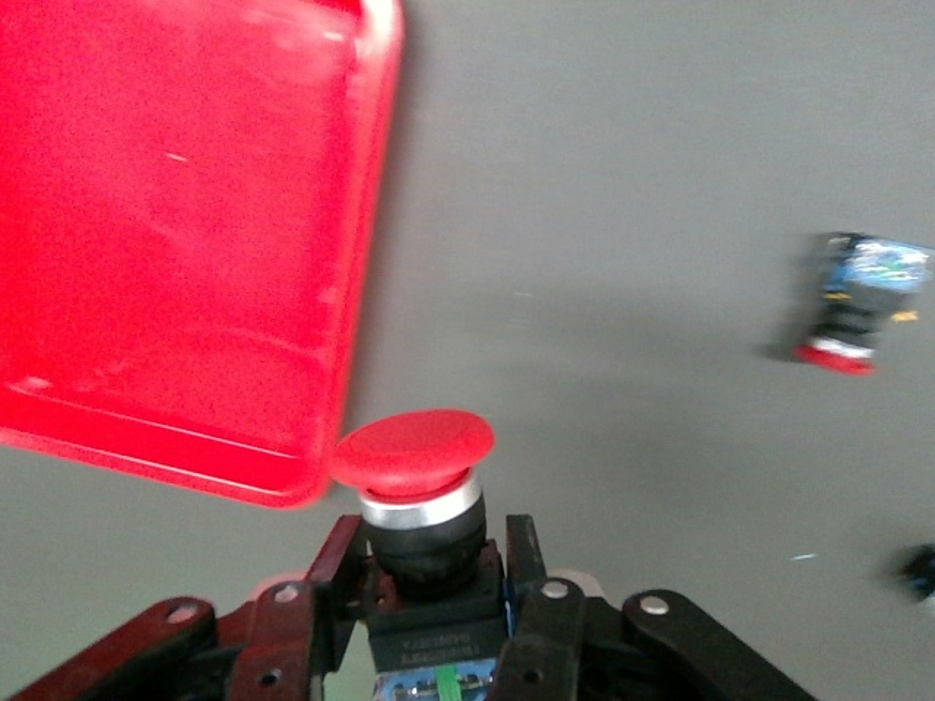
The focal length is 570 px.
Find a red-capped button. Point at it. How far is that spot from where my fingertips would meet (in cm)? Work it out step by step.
Where the fingertips would meet: at (436, 570), depth ≈ 16.4 cm
Red-capped button: at (415, 446), depth ≈ 12.8 cm
Ahead = object depth - fingertip depth = 12.8 - 16.4 = -3.6 cm
Right of the fingertips ≈ -0.2 cm
Down from the fingertips ≈ -4.2 cm
Straight-line distance = √(ahead² + right² + down²) = √((-3.6)² + (-0.2)² + (-4.2)²) = 5.5 cm
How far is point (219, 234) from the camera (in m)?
0.344
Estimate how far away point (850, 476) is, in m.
0.374
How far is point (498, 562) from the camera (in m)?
0.137
